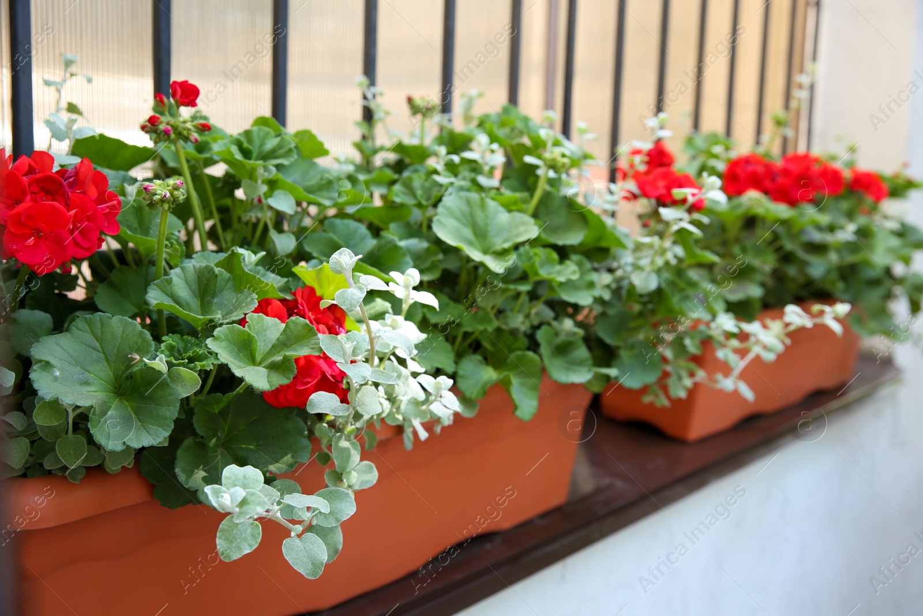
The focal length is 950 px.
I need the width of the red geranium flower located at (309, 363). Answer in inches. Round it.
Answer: 3 inches
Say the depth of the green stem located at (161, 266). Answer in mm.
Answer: 623 millimetres
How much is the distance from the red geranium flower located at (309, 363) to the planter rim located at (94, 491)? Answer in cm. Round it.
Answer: 15 centimetres
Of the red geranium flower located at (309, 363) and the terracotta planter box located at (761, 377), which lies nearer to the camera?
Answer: the red geranium flower
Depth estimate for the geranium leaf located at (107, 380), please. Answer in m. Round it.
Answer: 0.57 metres
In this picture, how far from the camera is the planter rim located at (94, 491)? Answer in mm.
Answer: 567 millimetres
